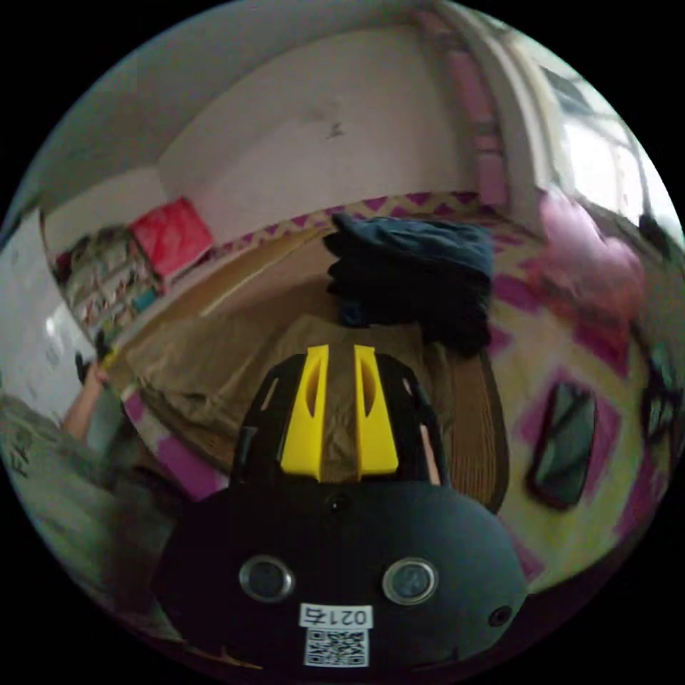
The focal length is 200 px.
Input: What's the length of the vector from the khaki pants located at (213, 364) to the spot at (196, 224)? Give it in cm.
Output: Best guess: 368.9 cm.
Input: How far is the spot at (464, 252) from me, looking through this camera? Give it in cm.
Output: Its depth is about 35.9 cm.
Input: What depth would a depth sensor at the camera report for the spot at (320, 167)? Give it in cm.
Output: I'd say 183.4 cm.
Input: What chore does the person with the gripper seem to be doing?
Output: Folding clothes
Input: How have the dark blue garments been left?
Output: Stacked in a pile
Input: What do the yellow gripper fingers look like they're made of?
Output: They look like they're made of hard plastic.
Input: How far back from the lens is the khaki pants located at (213, 364)? Give it in cm.
Output: The camera is 57.1 cm from the khaki pants located at (213, 364).
